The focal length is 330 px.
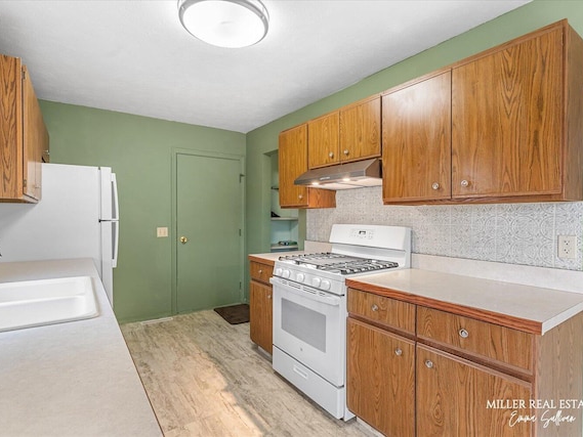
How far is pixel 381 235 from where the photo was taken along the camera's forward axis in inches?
97.6

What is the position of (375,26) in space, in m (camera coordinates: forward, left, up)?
(1.97, -0.51, 1.16)

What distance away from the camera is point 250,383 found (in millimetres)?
2465

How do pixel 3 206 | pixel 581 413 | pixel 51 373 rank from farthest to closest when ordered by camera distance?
pixel 3 206, pixel 581 413, pixel 51 373

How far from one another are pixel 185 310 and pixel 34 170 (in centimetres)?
250

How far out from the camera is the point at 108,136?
140 inches

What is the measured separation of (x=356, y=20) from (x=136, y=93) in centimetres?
216

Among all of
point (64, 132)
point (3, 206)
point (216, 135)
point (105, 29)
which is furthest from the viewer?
point (216, 135)

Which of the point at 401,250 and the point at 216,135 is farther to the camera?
the point at 216,135

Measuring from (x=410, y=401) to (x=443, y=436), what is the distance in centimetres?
19

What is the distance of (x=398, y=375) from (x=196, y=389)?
1.49 meters

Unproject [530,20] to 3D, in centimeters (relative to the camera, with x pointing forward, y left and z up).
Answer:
(176, -128, 106)

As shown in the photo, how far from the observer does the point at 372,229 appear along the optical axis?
8.41 ft

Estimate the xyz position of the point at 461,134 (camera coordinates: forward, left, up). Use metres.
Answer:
(1.75, -0.91, 0.45)

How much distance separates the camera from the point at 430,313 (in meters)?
1.53

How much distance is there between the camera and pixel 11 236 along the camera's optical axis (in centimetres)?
247

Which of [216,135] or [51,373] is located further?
[216,135]

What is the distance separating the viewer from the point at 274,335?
2.60m

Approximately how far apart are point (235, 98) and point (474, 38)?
206 centimetres

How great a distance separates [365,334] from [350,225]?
1.08 meters

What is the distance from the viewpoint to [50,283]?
1803 mm

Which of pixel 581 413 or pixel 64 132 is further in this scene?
pixel 64 132

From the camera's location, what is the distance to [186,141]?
404cm
